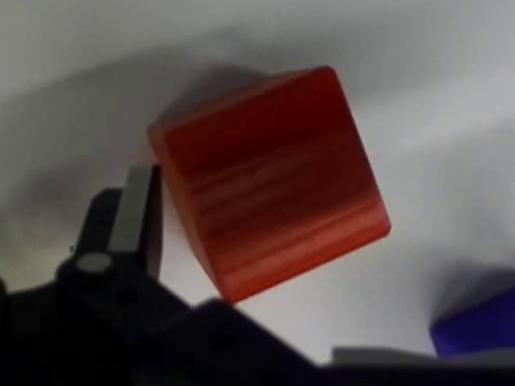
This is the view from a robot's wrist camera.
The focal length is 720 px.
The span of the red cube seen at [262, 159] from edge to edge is five centimetres.
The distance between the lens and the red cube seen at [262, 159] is nineteen centimetres.
